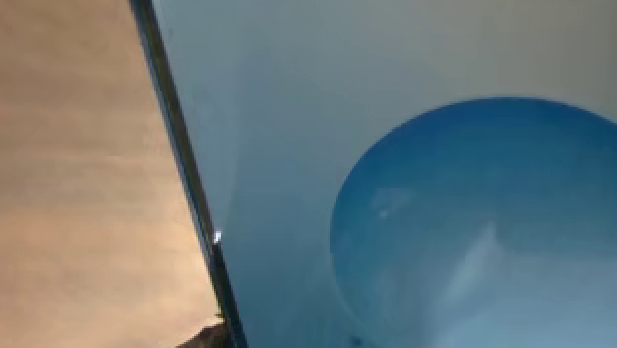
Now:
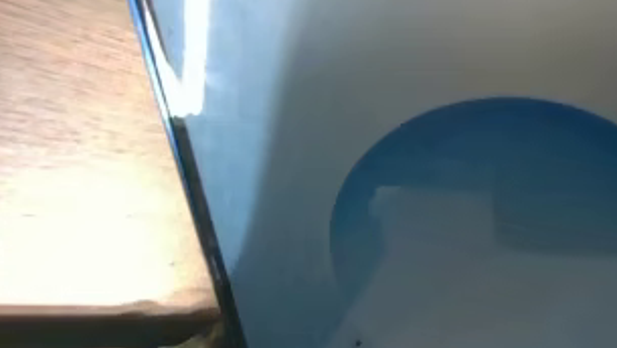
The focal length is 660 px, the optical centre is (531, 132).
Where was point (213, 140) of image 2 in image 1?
moved
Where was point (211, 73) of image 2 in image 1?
moved
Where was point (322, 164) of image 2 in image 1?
moved
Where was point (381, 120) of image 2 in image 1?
moved
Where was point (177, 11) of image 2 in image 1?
moved
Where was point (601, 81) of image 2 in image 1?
moved
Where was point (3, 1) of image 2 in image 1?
hidden
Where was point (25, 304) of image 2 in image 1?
out of view
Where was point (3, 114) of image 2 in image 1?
out of view
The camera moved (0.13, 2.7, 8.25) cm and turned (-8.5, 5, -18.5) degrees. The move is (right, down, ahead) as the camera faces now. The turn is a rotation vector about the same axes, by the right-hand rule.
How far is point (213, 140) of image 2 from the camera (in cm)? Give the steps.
In image 1: it moved, so can't triangulate
Depth ≈ 7.2 cm
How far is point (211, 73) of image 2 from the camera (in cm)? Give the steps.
In image 1: it moved, so can't triangulate
Depth ≈ 6.8 cm
